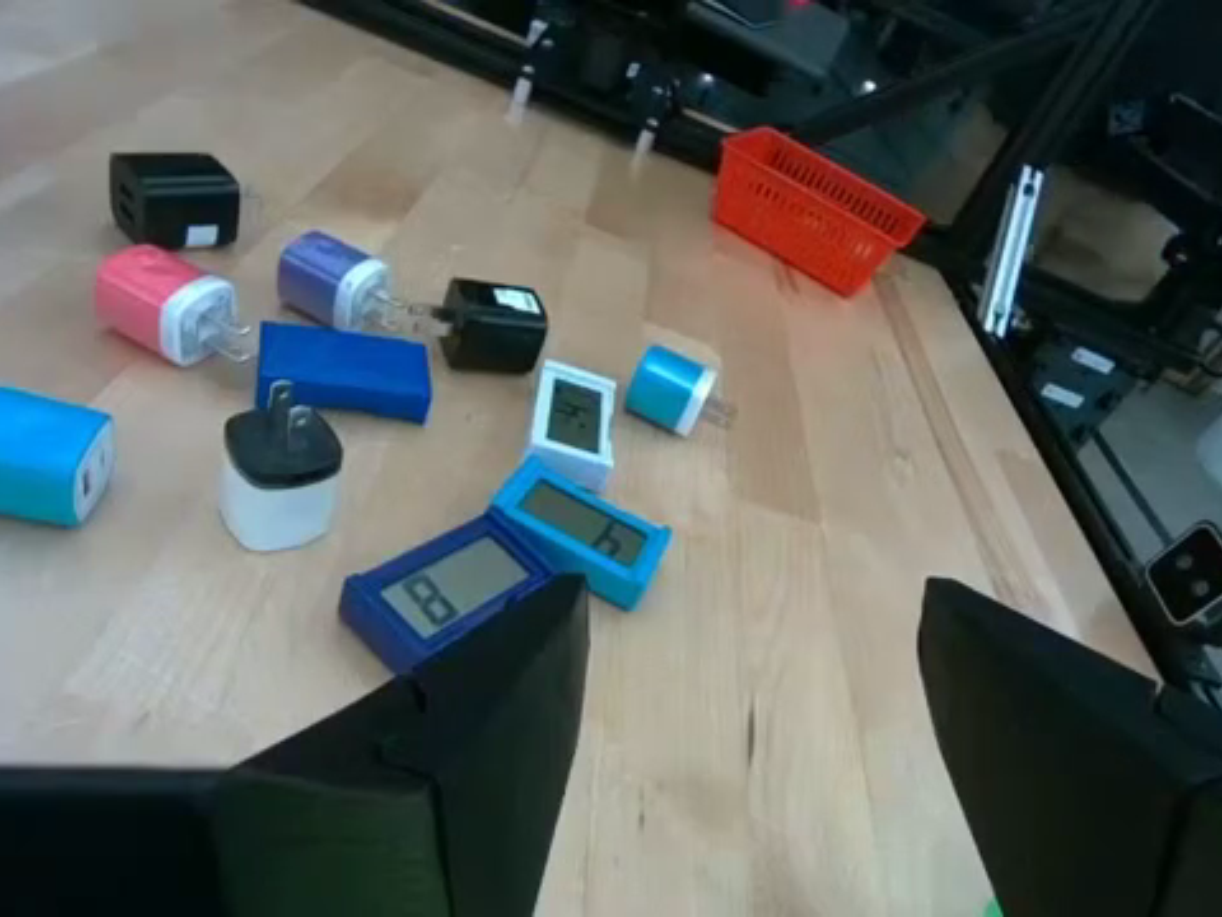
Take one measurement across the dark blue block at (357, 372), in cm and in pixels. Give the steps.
Real span: about 6.2 cm
Endpoints: (257, 363), (429, 380)
Span in pixels = sqrt((429 - 257)^2 + (380 - 363)^2) = 173 px
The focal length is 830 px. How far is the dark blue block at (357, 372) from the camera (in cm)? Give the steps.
Distance from the camera = focal length * real span / span in pixels = 830 * 6.2 / 173 = 29.7 cm
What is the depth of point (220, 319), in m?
0.304
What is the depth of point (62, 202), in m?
0.347
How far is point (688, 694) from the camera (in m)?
0.284
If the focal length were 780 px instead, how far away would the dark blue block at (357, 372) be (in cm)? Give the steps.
Distance from the camera = focal length * real span / span in pixels = 780 * 6.2 / 173 = 28.0 cm
